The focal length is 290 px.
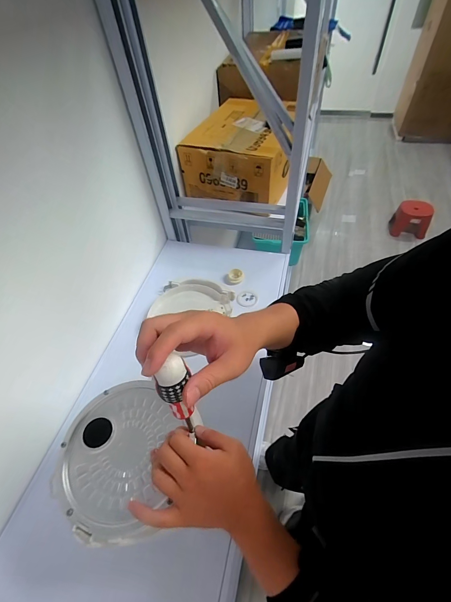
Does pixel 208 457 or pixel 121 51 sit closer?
pixel 208 457

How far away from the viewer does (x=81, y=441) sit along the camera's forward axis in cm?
40.8

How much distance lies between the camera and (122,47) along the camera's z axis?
60.4 cm

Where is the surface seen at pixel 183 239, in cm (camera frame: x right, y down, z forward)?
(-15.0, -22.0, 103.2)

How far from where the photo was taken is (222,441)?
37.2cm

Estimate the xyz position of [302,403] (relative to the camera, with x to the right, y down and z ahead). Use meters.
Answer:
(0.399, 0.533, 1.494)

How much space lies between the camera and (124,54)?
61.3 cm

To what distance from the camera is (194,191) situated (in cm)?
102.7

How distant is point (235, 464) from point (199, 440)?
2.44 inches

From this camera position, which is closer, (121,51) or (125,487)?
(125,487)

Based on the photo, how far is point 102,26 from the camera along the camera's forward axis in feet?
1.86

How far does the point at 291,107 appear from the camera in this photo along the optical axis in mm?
1089

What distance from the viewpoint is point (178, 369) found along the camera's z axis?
10.05 inches

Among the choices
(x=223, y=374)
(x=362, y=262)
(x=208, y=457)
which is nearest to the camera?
(x=223, y=374)

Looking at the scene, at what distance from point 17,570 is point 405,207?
262.6 cm

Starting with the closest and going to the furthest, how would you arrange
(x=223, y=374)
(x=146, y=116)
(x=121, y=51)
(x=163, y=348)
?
1. (x=163, y=348)
2. (x=223, y=374)
3. (x=121, y=51)
4. (x=146, y=116)

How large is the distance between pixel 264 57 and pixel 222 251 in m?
0.98

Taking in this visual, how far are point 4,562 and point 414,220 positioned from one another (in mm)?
2707

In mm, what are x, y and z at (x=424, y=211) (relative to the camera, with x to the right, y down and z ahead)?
(1484, -667, 2137)

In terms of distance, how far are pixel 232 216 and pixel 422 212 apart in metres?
1.94

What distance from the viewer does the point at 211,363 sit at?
0.28 meters

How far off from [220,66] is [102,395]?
4.437ft

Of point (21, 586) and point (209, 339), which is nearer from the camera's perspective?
point (209, 339)
